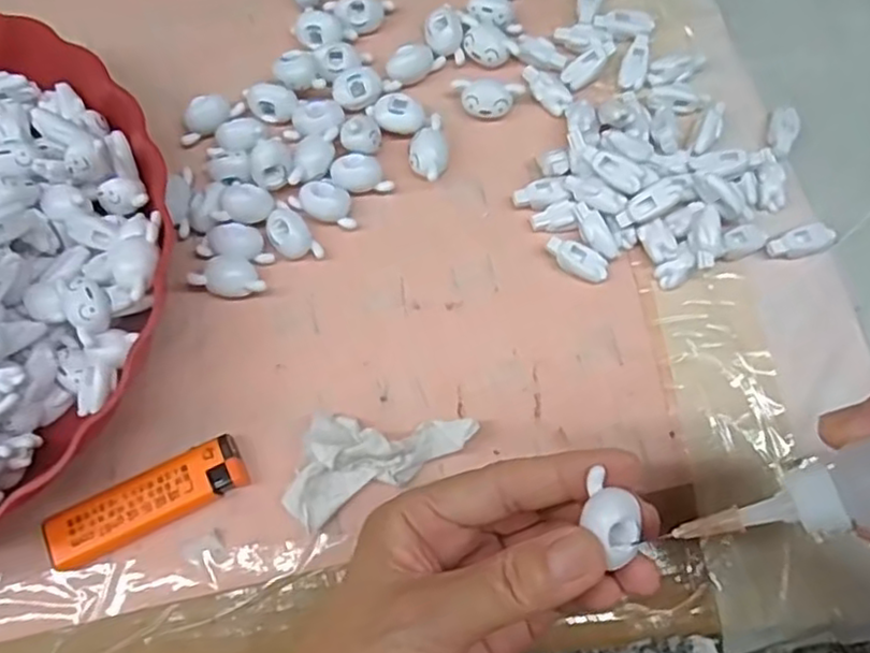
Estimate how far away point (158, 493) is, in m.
0.279
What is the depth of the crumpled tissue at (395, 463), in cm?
28.6
